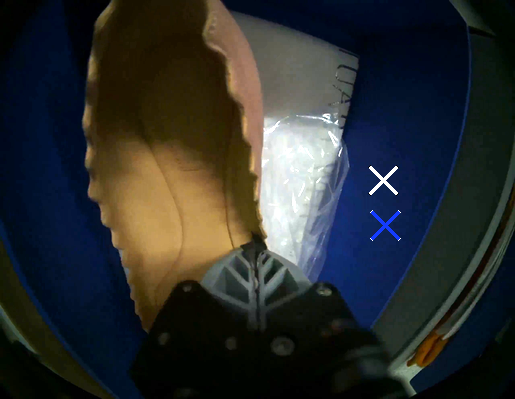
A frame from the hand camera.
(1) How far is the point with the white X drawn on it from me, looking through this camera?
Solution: ~9.9 cm
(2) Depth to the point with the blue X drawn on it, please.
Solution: ~10.0 cm
